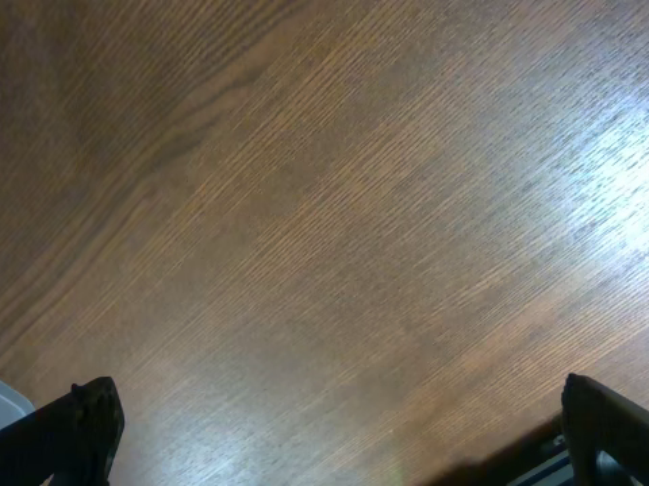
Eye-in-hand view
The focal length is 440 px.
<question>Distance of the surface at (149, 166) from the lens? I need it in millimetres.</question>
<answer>Somewhere near 265 millimetres.</answer>
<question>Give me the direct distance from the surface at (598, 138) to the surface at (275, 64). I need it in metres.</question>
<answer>Around 0.185 metres, point to point.</answer>
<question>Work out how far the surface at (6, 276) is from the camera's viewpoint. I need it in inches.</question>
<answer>The depth is 11.8 inches.</answer>
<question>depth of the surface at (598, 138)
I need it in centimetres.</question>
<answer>I'd estimate 24.2 centimetres.</answer>
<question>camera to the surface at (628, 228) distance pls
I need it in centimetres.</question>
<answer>Estimated at 26.0 centimetres.</answer>
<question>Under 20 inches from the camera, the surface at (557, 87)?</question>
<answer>Yes.</answer>
